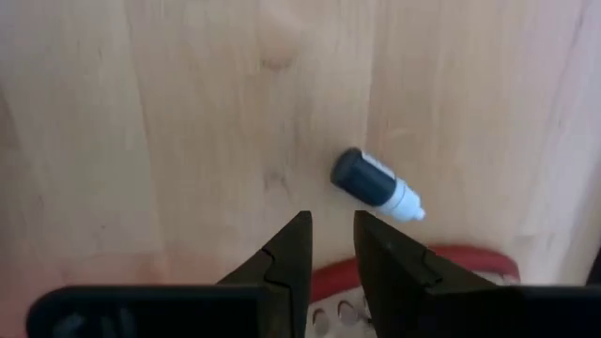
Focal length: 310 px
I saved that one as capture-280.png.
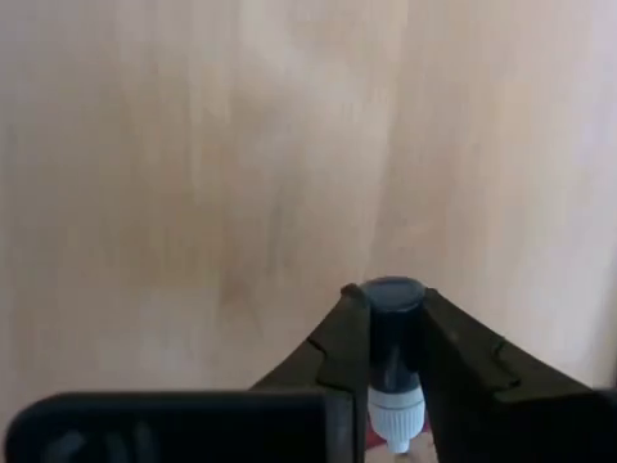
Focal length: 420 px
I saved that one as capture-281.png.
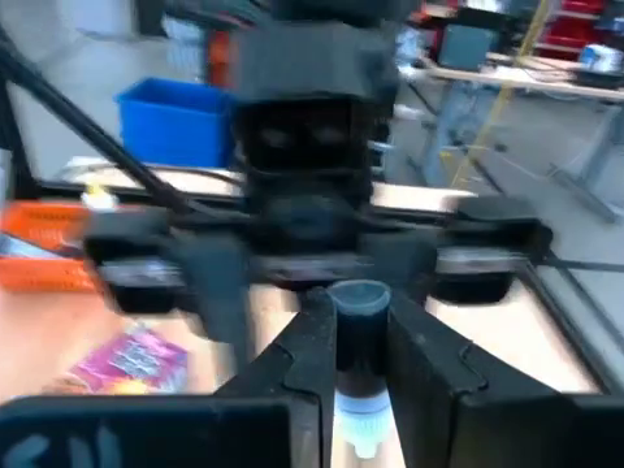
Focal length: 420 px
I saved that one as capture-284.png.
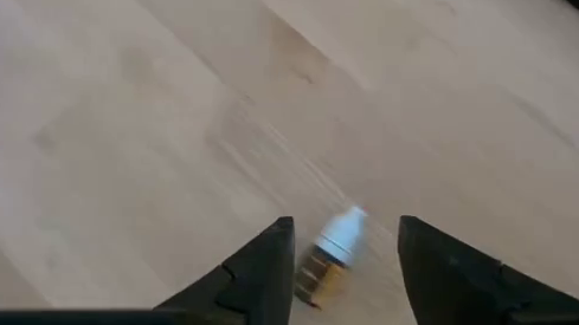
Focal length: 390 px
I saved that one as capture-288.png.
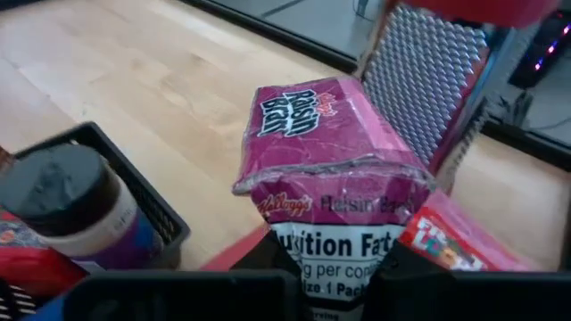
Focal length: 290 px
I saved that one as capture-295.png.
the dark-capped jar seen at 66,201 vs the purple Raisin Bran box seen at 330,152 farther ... the dark-capped jar
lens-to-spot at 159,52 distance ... 17.5 inches
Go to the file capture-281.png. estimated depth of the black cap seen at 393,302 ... 3.6 inches
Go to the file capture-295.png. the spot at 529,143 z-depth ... 13.5 inches
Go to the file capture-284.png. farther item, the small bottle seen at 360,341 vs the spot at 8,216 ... the spot at 8,216
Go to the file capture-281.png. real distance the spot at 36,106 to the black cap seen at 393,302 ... 3.4 inches
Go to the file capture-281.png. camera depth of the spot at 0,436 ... 4.2 inches
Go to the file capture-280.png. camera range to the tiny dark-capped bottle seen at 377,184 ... 5.0 inches
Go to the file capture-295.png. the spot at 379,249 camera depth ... 2.5 inches
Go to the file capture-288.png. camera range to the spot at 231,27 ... 8.4 inches
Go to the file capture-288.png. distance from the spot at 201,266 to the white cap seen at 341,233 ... 2.7 inches
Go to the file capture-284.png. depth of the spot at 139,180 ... 21.3 inches
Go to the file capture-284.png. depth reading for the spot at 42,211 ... 20.9 inches
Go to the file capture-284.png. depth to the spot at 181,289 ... 7.4 inches
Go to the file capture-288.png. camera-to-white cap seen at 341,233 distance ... 6.8 inches
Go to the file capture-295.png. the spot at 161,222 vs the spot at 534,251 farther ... the spot at 534,251
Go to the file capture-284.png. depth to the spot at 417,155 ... 117.1 inches
